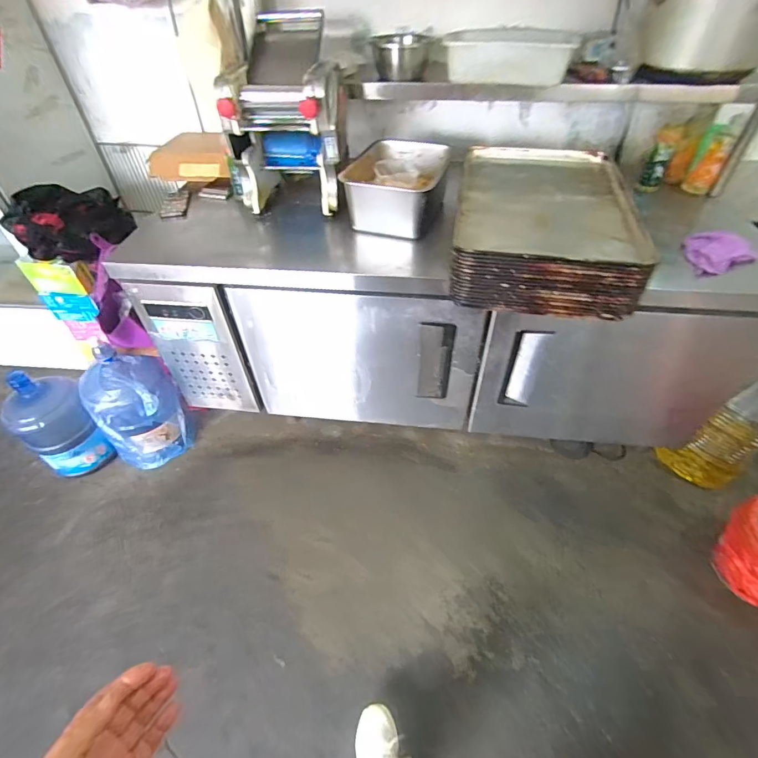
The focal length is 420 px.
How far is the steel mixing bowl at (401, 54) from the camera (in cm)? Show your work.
Opposite edges: (369, 42), (432, 42)
Actual size ≈ 18.5 cm
Size in pixels = 432 − 369 = 63 px
Depth = focal length × actual size / size in pixels = 420 × 18.5 / 63 = 123.3 cm
